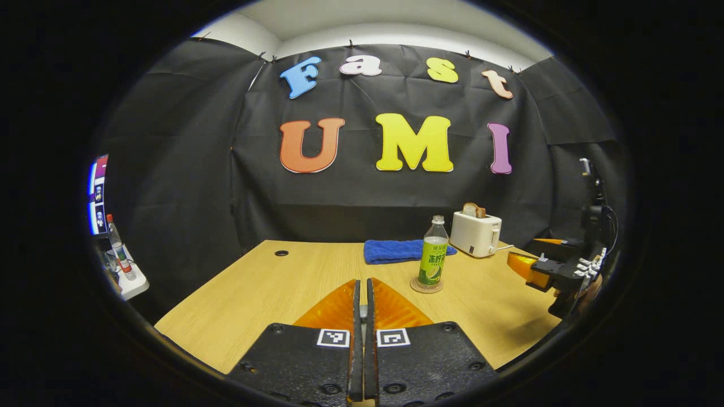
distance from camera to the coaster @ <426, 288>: 0.39 meters
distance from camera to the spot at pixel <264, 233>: 0.77 meters
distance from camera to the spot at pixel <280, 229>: 0.77 meters
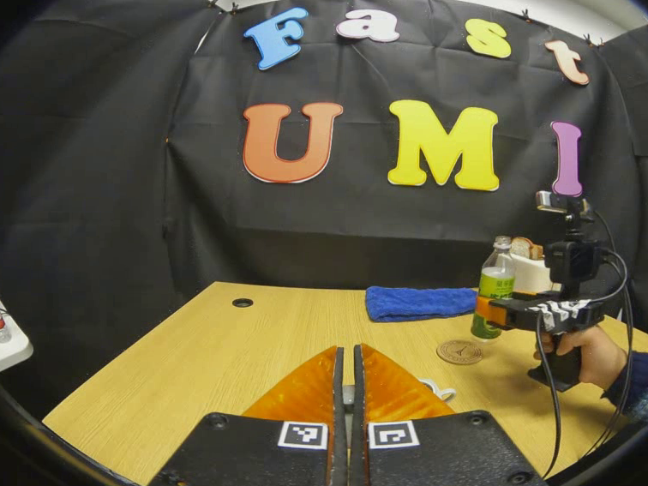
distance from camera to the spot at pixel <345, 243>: 0.75 meters
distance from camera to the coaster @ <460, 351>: 0.42 meters
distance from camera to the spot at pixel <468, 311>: 0.58 meters
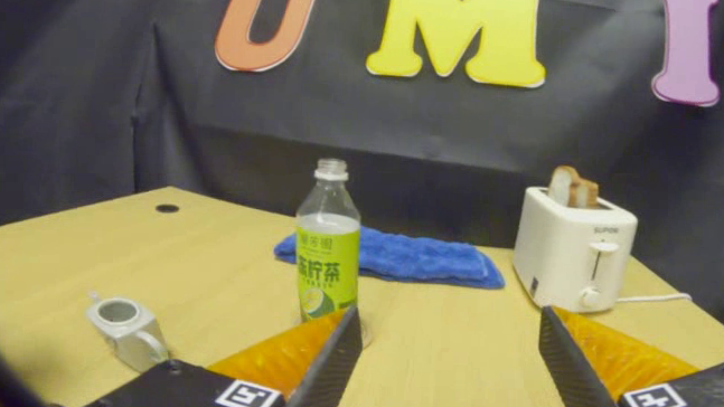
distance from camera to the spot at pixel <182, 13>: 0.92 meters
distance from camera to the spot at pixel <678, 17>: 0.37 meters
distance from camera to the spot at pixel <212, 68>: 0.88 meters
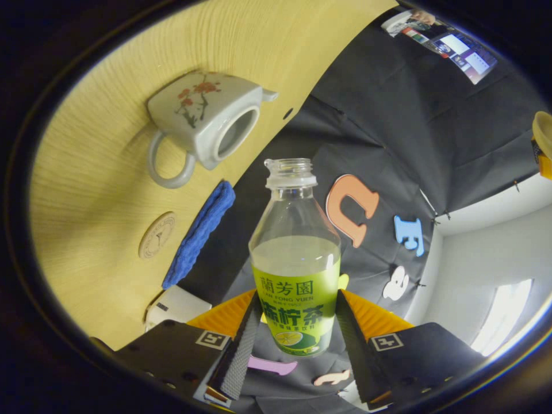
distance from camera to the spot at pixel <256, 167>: 0.71 meters
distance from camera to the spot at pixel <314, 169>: 0.79 meters
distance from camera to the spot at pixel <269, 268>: 0.10 meters
